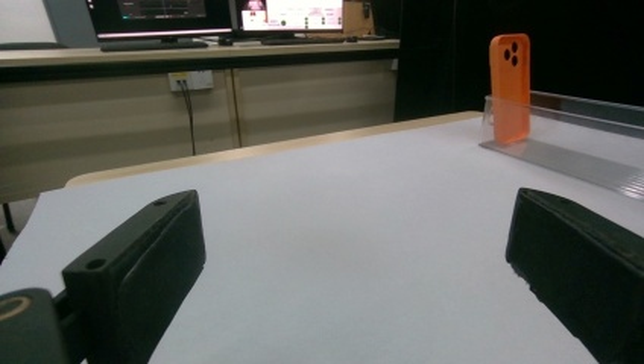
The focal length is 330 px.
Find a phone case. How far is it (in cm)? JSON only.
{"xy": [508, 44], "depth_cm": 45.2}
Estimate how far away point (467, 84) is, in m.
1.40
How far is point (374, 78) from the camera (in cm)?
179.0
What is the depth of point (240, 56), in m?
1.38
